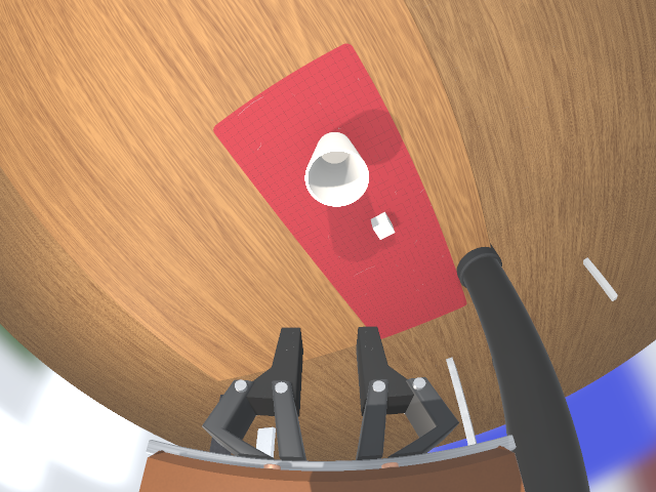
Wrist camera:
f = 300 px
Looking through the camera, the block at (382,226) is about 17.3 in away.
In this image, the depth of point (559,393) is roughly 9.1 in.
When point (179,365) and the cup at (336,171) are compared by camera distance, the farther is point (179,365).
